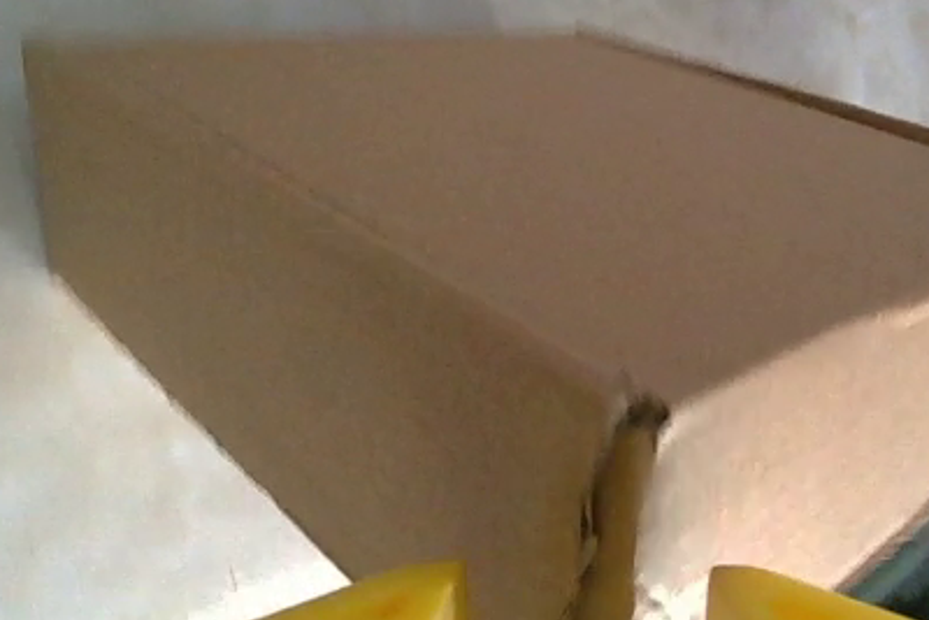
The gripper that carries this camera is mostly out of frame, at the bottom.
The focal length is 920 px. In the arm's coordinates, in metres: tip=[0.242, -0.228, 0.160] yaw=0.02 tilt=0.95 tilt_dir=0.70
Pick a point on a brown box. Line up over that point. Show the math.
Brown box: at (579, 314)
Spot straight below the gripper: (567, 602)
Offset right in the picture ≈ 0.004 m
Offset up in the picture ≈ 0.030 m
Picture right, in the arm's axes = (cos(yaw), sin(yaw)) = (cos(0.02), sin(0.02)) = (1.000, 0.020)
Picture up, in the arm's axes = (-sin(yaw), cos(yaw)) = (-0.020, 1.000)
Move = offset right * picture right + offset up * picture up = 0.004 * (1.000, 0.020) + 0.030 * (-0.020, 1.000) = (0.003, 0.030) m
New position = tip + move = (0.242, -0.228) + (0.003, 0.030) = (0.245, -0.198) m
Length of the move = sqrt(0.003^2 + 0.030^2) = 0.030 m
Lined up already (within 0.02 m)? 0.030 >= 0.02, so no
